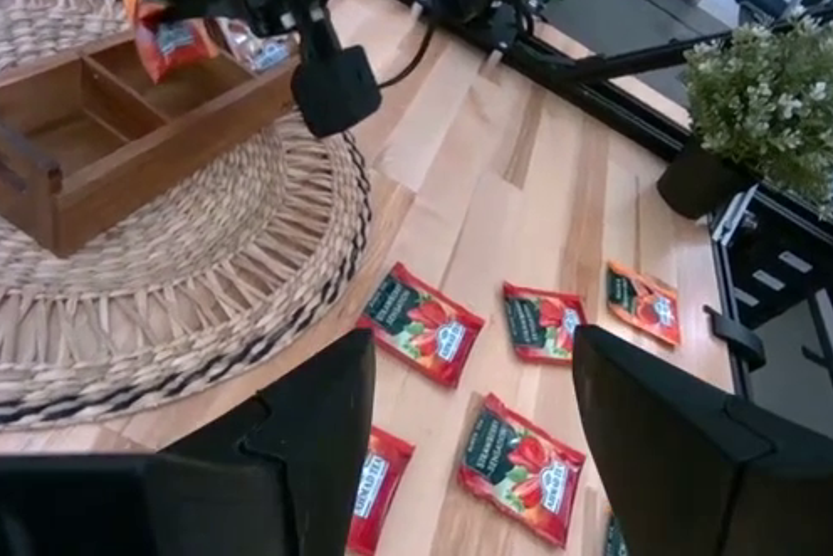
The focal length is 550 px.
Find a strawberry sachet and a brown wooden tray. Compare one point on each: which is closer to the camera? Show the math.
Strawberry sachet: pixel (427, 330), depth ≈ 36.1 cm
Brown wooden tray: pixel (68, 138), depth ≈ 32.0 cm
Depths: 32.0 < 36.1
Closer: brown wooden tray
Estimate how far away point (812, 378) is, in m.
2.275
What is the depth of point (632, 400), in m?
0.081
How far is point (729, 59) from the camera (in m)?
0.527
